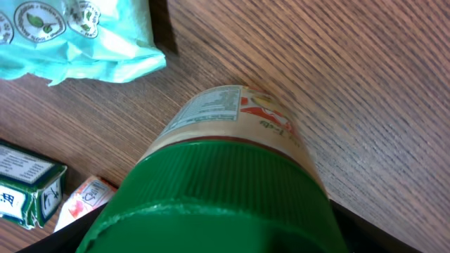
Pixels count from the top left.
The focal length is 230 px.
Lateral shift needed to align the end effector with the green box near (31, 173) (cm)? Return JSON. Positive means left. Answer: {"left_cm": 11.1}
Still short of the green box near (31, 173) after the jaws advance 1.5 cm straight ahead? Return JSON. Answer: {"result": true}
